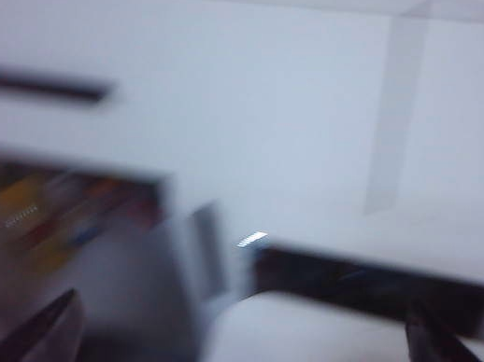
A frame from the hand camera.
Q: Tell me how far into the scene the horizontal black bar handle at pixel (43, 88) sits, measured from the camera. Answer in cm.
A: approx. 36.7 cm
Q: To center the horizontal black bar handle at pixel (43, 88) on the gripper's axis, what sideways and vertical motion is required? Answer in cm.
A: 20.2 cm to the left, 7.5 cm down
